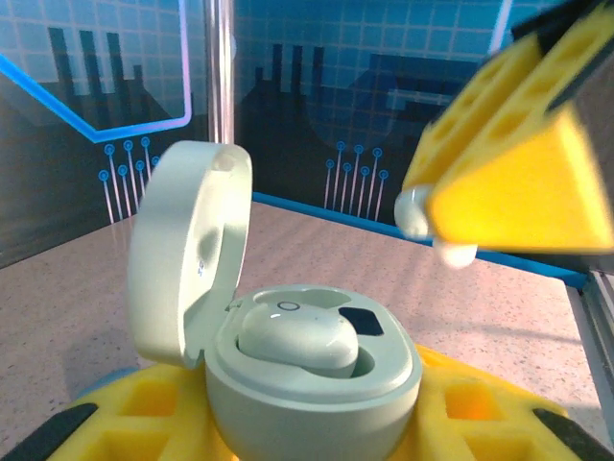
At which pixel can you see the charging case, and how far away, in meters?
[317,385], 0.054 meters

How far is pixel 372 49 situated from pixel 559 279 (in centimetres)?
49.6

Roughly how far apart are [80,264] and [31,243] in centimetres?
8.4

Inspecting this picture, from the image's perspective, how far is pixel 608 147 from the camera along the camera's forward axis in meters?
0.076

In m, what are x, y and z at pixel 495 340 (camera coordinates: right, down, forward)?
(0.220, 0.129, 0.433)

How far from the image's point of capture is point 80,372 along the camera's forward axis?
35.2 centimetres

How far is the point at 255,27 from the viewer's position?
0.713 meters

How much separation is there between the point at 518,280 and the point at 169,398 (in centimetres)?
60.1

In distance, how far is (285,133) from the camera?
767 mm

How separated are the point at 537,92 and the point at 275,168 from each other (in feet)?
2.416

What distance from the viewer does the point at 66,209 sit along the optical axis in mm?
564

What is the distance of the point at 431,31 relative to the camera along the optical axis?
588 millimetres

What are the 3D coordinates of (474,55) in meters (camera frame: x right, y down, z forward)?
(0.260, -0.271, 0.574)

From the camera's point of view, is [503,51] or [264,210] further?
[264,210]

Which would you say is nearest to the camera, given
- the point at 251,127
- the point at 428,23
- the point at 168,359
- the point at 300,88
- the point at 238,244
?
the point at 168,359

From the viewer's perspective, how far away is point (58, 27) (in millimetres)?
492

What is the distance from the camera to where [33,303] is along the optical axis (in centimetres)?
43.5

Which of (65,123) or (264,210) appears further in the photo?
(264,210)
